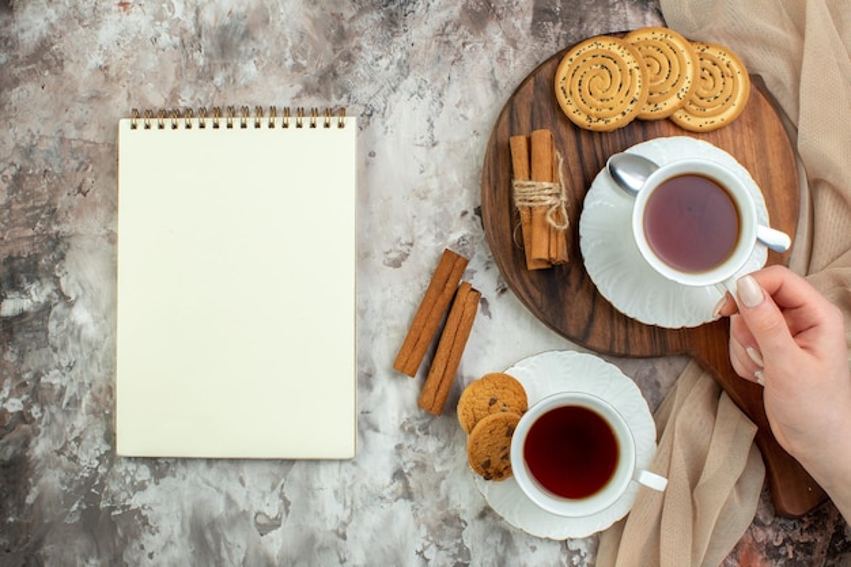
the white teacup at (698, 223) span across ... 7.6 cm
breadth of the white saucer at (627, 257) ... 11.7 cm
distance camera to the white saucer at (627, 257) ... 72.5 cm
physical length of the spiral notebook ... 23.1 cm
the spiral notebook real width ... 15.5 cm
